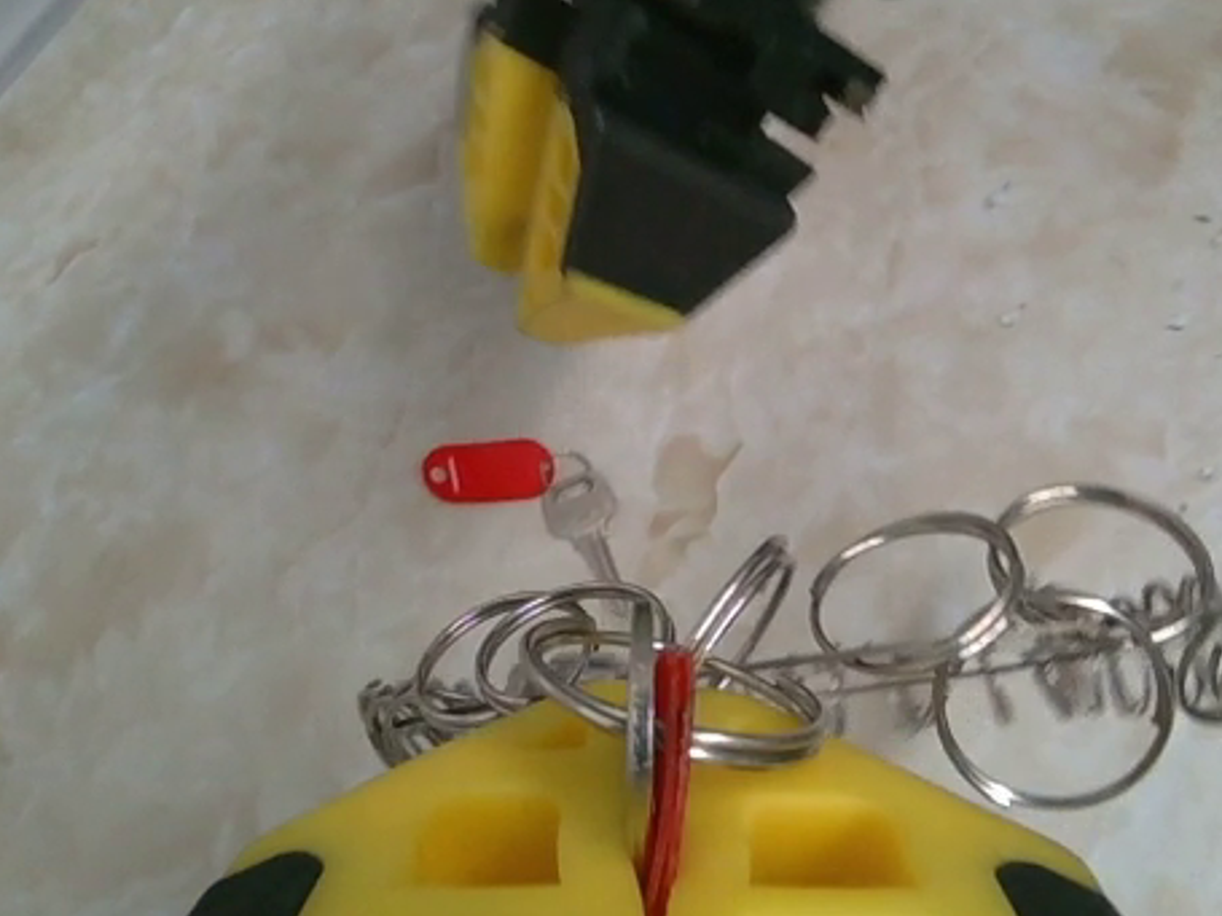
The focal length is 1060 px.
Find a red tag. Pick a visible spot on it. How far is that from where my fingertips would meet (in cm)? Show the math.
Where the fingertips would meet: pixel (659, 746), depth: about 9.4 cm
Red tag: pixel (474, 471), depth: about 37.6 cm
Ahead = object depth - fingertip depth = 37.6 - 9.4 = 28.2 cm
Right of the fingertips: about -6.3 cm
Down from the fingertips: about 0.5 cm
Straight-line distance = sqrt(ahead^2 + right^2 + down^2) = sqrt(28.2^2 + (-6.3)^2 + 0.5^2) = 28.9 cm
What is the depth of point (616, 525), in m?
0.37
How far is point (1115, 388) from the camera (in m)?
0.35
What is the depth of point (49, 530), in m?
0.41
